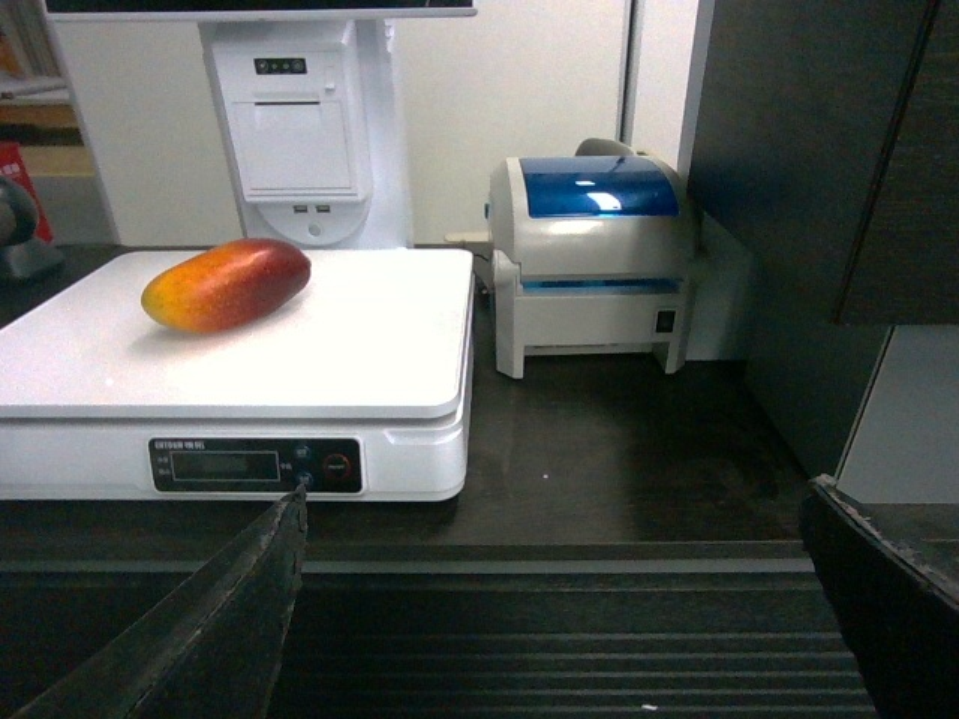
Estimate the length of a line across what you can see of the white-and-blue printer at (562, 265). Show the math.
Actual span ~ 16.3 cm
Edges: (494, 268), (690, 261)
Span in pixels = sqrt((690 - 494)**2 + (268 - 261)**2) = 196 px
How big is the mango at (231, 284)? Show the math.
Actual span ~ 11.5 cm
Edges: (152, 319), (304, 254)
Span in pixels = sqrt((304 - 152)**2 + (319 - 254)**2) = 165 px
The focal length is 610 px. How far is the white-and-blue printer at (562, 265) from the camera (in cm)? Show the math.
Depth = focal length * actual span / span in pixels = 610 * 16.3 / 196 = 50.7 cm
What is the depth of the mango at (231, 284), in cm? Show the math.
Depth = focal length * actual span / span in pixels = 610 * 11.5 / 165 = 42.5 cm
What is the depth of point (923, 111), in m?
0.23
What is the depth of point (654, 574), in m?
0.40
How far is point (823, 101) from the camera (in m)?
0.29
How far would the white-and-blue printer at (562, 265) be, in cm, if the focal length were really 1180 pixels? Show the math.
Depth = focal length * actual span / span in pixels = 1180 * 16.3 / 196 = 98.1 cm
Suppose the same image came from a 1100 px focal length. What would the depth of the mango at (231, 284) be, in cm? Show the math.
Depth = focal length * actual span / span in pixels = 1100 * 11.5 / 165 = 76.7 cm
